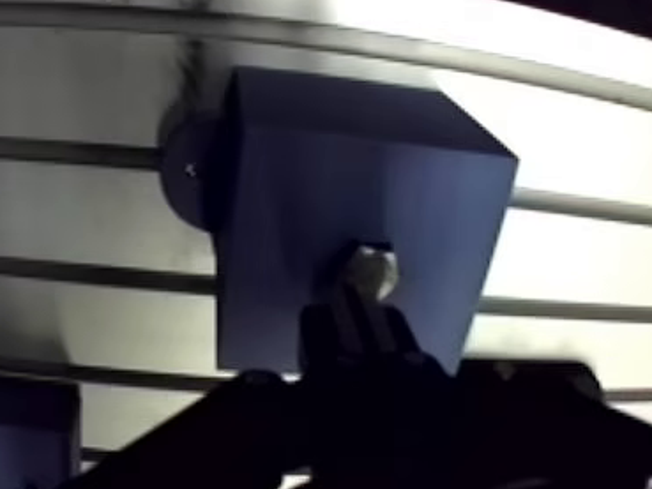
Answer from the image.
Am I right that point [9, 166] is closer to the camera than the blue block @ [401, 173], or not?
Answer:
no
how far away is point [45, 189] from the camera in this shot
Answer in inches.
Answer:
9.2 in
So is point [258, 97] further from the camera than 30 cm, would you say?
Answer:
no
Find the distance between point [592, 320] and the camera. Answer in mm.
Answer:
301 mm
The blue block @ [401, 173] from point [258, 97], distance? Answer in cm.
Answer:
4.7 cm
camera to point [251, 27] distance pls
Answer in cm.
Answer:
22.3 cm
